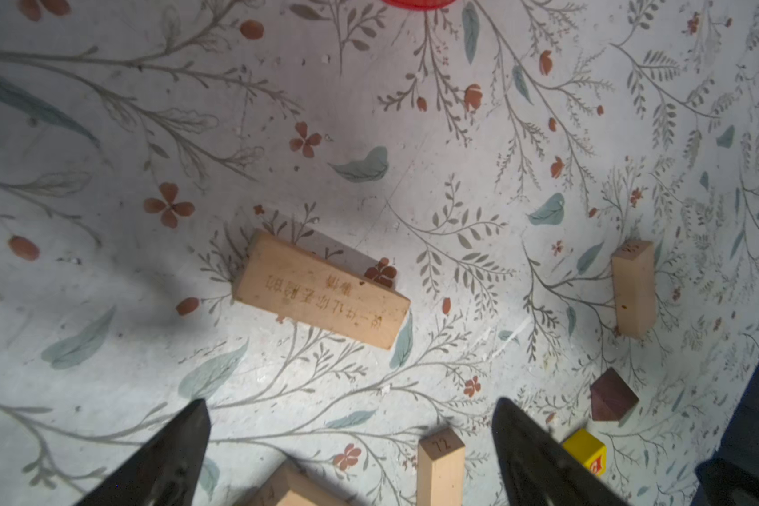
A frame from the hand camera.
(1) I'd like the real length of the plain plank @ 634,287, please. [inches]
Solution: 3.1 in.
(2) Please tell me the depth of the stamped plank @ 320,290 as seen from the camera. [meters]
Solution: 0.122 m.
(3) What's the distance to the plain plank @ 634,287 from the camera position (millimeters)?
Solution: 224 mm.
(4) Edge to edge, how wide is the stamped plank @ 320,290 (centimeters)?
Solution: 2.5 cm.
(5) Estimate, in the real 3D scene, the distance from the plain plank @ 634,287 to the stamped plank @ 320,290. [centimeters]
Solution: 24.7 cm.
